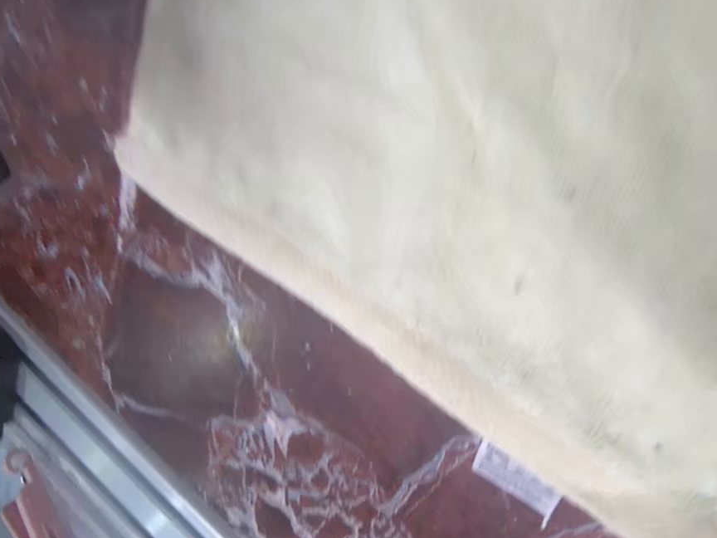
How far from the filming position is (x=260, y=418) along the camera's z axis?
10.00 inches

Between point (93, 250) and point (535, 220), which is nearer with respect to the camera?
point (535, 220)

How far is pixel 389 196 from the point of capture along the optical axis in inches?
7.38

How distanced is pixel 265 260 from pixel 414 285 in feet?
0.213

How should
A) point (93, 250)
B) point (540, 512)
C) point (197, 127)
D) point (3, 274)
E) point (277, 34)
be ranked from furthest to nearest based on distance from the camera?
point (3, 274) → point (93, 250) → point (197, 127) → point (277, 34) → point (540, 512)

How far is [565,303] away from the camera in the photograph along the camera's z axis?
15.6cm

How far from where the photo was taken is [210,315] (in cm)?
25.9

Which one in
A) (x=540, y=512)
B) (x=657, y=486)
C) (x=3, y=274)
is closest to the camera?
(x=657, y=486)

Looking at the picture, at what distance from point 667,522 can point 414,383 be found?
0.091 meters

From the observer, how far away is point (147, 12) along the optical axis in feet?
0.790

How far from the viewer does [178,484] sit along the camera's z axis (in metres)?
0.301

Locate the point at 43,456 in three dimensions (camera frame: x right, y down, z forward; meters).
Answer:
(-0.172, 0.100, 0.370)

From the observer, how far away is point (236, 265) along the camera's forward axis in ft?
0.795

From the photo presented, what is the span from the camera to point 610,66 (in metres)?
0.134

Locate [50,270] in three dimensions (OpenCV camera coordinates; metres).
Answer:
(-0.147, 0.001, 0.326)

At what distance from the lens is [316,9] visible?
0.187 m

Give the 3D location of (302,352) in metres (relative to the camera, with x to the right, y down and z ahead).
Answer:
(-0.019, 0.031, 0.231)

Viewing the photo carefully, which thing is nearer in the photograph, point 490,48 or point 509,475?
point 490,48

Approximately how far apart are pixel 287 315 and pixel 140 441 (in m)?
0.129

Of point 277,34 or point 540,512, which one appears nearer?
point 540,512

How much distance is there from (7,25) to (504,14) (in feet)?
0.812

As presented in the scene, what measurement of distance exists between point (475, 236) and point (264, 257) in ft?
0.296

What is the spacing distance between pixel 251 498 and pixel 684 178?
0.223 meters
